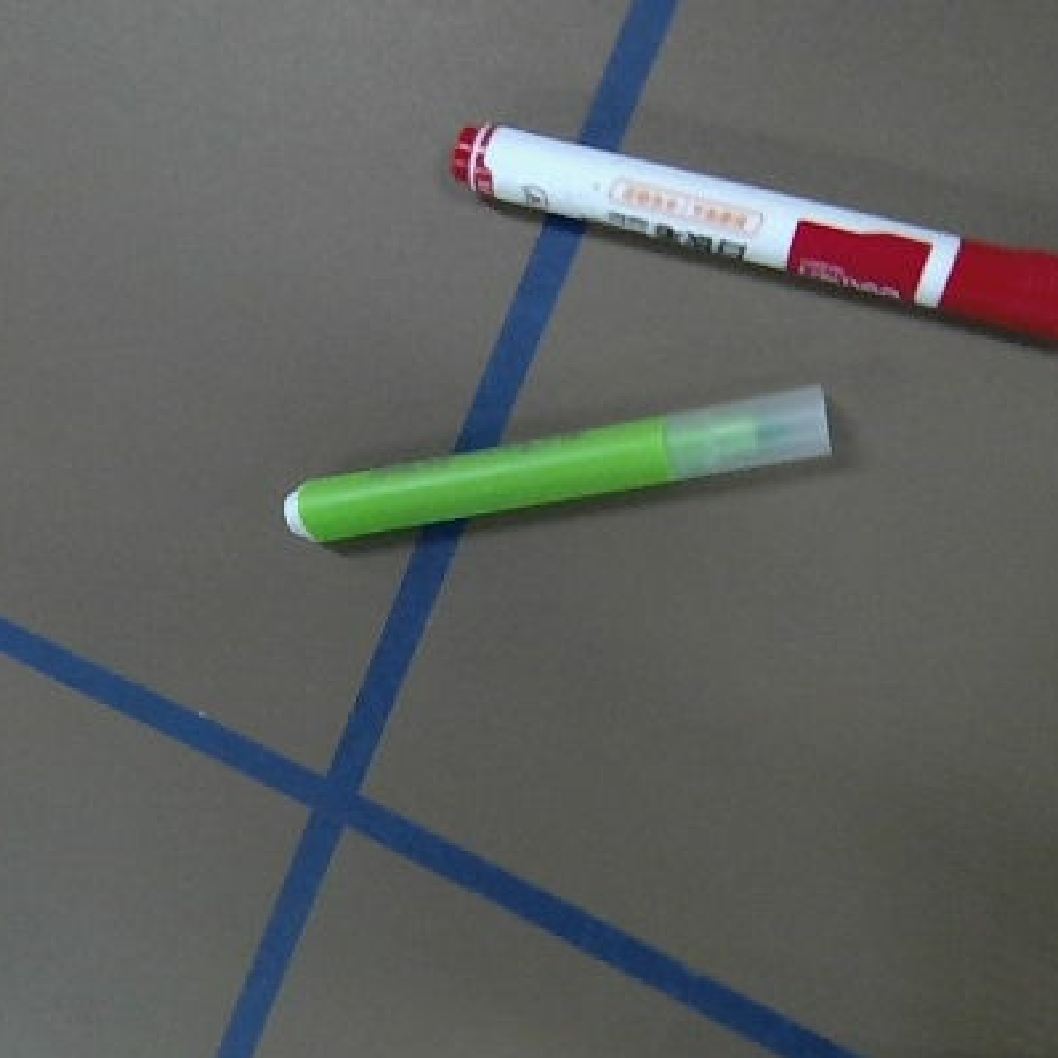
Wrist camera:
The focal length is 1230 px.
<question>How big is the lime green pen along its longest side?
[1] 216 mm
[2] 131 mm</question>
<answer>[2]</answer>
